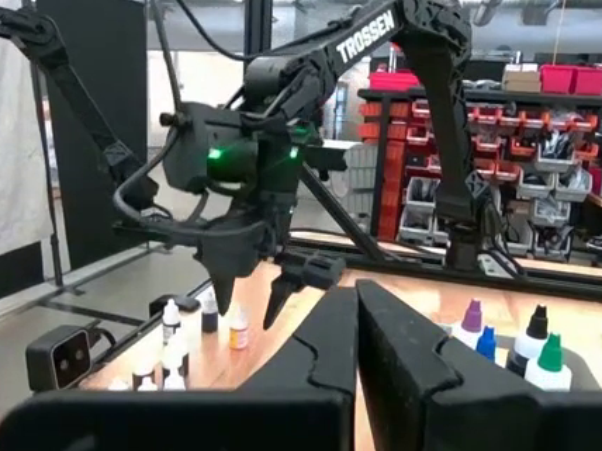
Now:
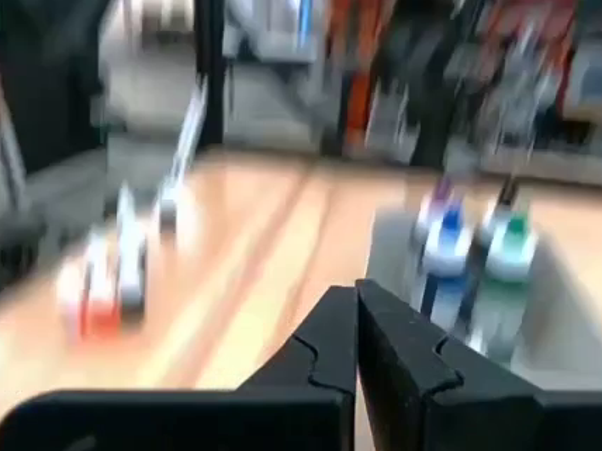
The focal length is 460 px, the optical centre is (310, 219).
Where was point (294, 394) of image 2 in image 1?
on the gripper
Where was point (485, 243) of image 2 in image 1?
[521, 363]
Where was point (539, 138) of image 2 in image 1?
[575, 236]
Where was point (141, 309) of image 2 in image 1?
hidden
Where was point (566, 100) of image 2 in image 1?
out of view
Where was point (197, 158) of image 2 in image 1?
hidden
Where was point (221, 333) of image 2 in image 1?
hidden
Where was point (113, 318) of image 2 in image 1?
hidden
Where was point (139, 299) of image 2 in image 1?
hidden
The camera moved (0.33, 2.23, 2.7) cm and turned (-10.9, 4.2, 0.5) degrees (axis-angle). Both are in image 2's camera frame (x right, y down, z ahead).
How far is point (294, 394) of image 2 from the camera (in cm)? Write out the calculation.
Match in image 1: it moves with the camera, so can't triangulate
Estimated depth ≈ 3.6 cm
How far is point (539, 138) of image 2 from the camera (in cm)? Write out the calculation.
Match in image 1: (575, 236)
Lens distortion: small
Corrected for the turn = (575, 236) rotated by (10.9, -4.2, -0.5) degrees = (534, 147)
Parallax in y = 147 − 138 = 9 px, too small to triangulate
Estimated depth ≈ 219.3 cm
